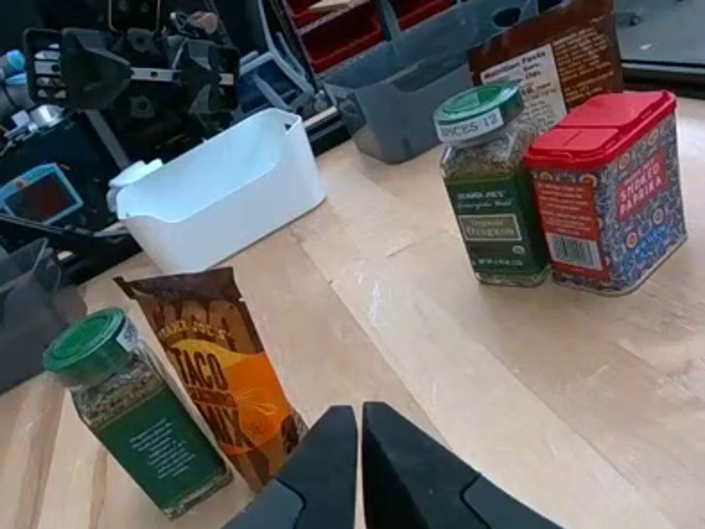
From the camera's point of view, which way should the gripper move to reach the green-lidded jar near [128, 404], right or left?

Left.

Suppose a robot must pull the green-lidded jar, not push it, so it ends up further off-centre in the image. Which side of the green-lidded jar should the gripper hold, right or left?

Left.

